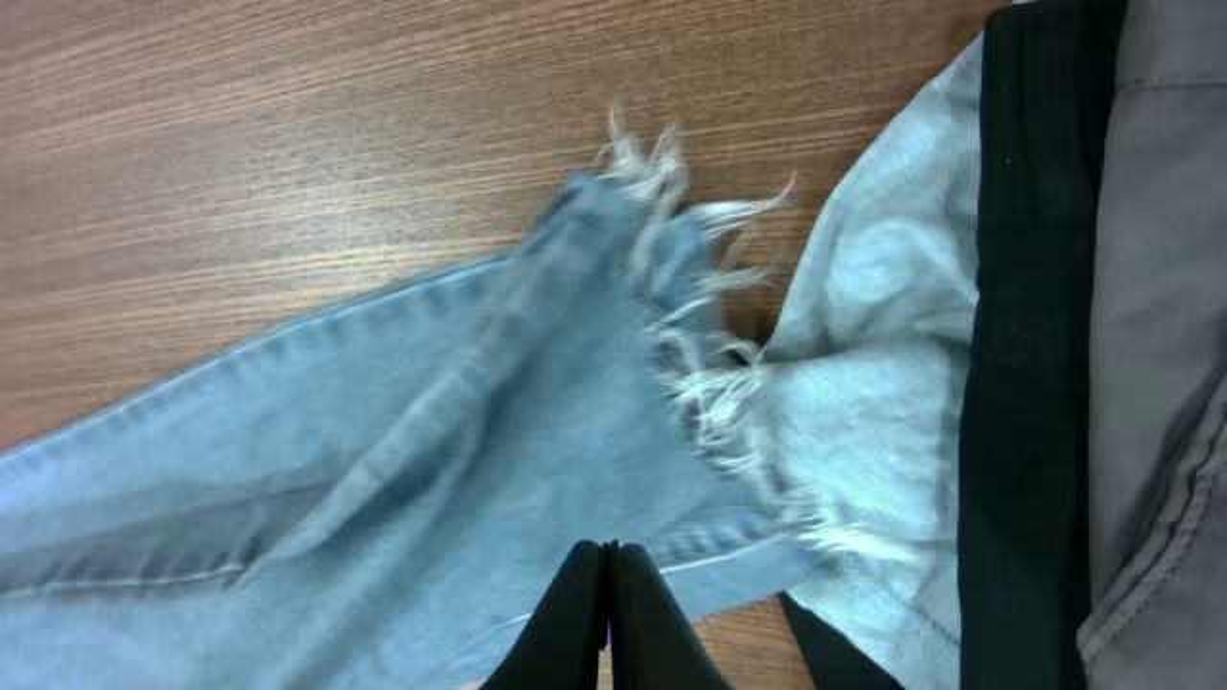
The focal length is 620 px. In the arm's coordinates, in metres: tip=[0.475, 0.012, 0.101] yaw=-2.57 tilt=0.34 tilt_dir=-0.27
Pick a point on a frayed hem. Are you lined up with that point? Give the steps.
Frayed hem: pixel (700, 365)
Where the gripper would land: (687, 399)
Gap right in the picture: about 0.003 m
Gap up in the picture: about 0.011 m
Picture right, in the arm's axes = (cos(yaw), sin(yaw)) = (cos(-2.57), sin(-2.57)) = (-0.841, -0.541)
Picture up, in the arm's axes = (-sin(yaw), cos(yaw)) = (0.541, -0.841)
Move = gap right * picture right + gap up * picture up = 0.003 * (-0.841, -0.541) + 0.011 * (0.541, -0.841) = (0.003, -0.011) m
Goal = tip + move = (0.475, 0.012) + (0.003, -0.011) = (0.478, 0.001) m
Distance to move = sqrt(0.003^2 + (-0.011)^2) = 0.011 m
Lined up (within 0.02 m)? 0.011 < 0.02, so yes
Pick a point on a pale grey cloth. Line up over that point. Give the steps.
Pale grey cloth: pixel (882, 288)
Where the gripper would land: (687, 399)
Gap right in the picture: about 0.053 m
Gap up in the picture: about 0.036 m
Picture right, in the arm's axes = (cos(yaw), sin(yaw)) = (cos(-2.57), sin(-2.57)) = (-0.841, -0.541)
Picture up, in the arm's axes = (-sin(yaw), cos(yaw)) = (0.541, -0.841)
Move = gap right * picture right + gap up * picture up = 0.053 * (-0.841, -0.541) + 0.036 * (0.541, -0.841) = (-0.025, -0.059) m
Goal = tip + move = (0.475, 0.012) + (-0.025, -0.059) = (0.450, -0.047) m
Distance to move = sqrt((-0.025)^2 + (-0.059)^2) = 0.064 m
Already lined up (within 0.02 m)? 0.064 >= 0.02, so no
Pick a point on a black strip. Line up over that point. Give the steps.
Black strip: pixel (1028, 288)
Where the gripper would land: (687, 399)
Gap right in the picture: about 0.084 m
Gap up in the picture: about 0.039 m
Picture right, in the arm's axes = (cos(yaw), sin(yaw)) = (cos(-2.57), sin(-2.57)) = (-0.841, -0.541)
Picture up, in the arm's axes = (-sin(yaw), cos(yaw)) = (0.541, -0.841)
Move = gap right * picture right + gap up * picture up = 0.084 * (-0.841, -0.541) + 0.039 * (0.541, -0.841) = (-0.050, -0.078) m
Goal = tip + move = (0.475, 0.012) + (-0.050, -0.078) = (0.425, -0.066) m
Distance to move = sqrt((-0.050)^2 + (-0.078)^2) = 0.093 m
Already lined up (within 0.02 m)? 0.093 >= 0.02, so no
